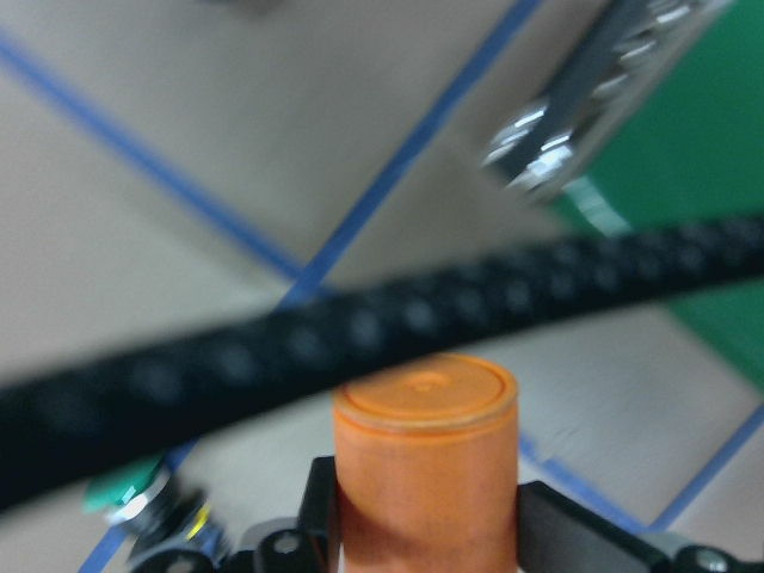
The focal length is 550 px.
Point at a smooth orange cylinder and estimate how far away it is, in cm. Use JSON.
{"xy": [425, 429], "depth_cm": 12.0}
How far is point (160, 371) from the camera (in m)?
0.154
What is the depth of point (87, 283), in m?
0.265
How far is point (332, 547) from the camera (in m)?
0.113
